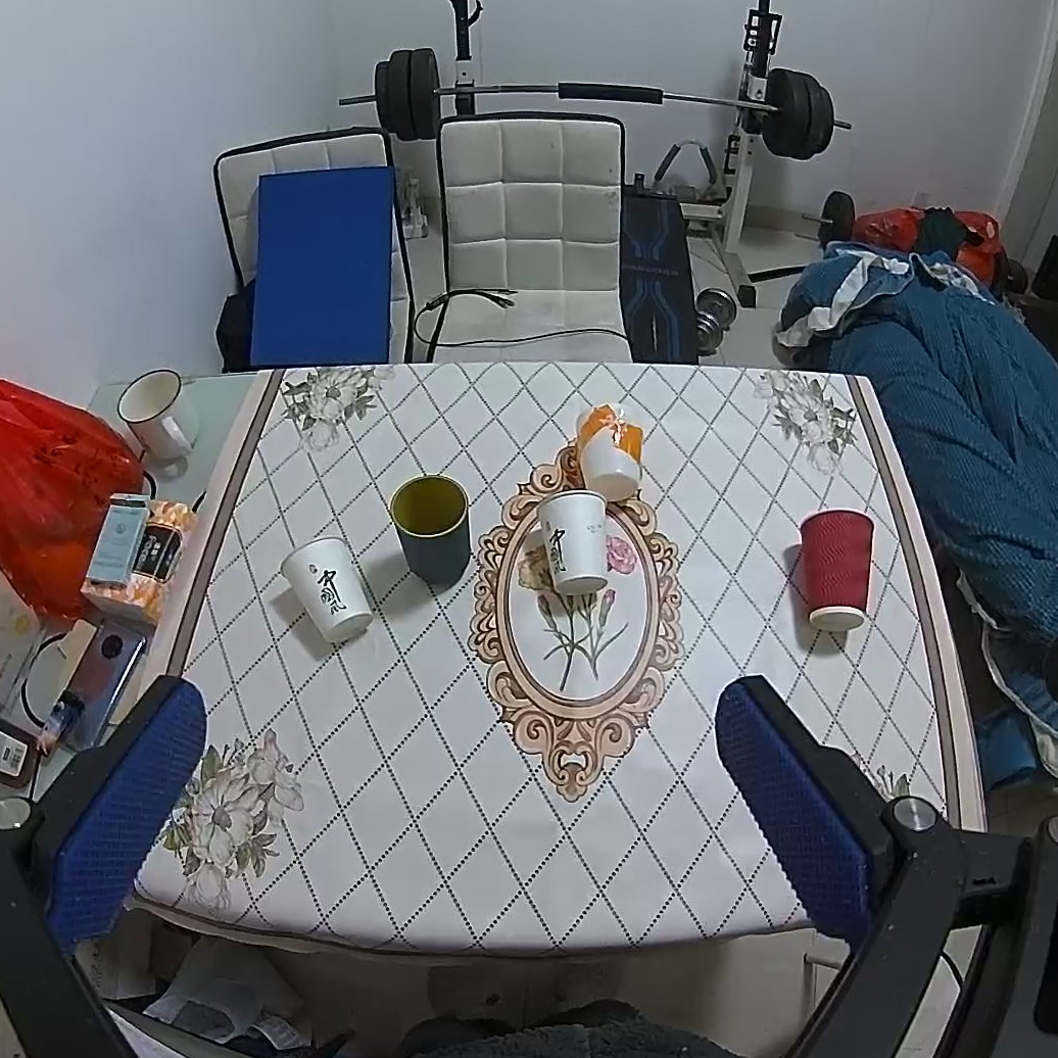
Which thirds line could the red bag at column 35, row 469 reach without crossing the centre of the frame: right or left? left
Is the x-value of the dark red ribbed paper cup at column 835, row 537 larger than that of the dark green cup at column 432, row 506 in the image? yes
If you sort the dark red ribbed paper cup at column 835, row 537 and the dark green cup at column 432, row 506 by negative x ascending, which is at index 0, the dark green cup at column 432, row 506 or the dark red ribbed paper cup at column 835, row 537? the dark red ribbed paper cup
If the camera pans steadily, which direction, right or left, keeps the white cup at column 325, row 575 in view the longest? left
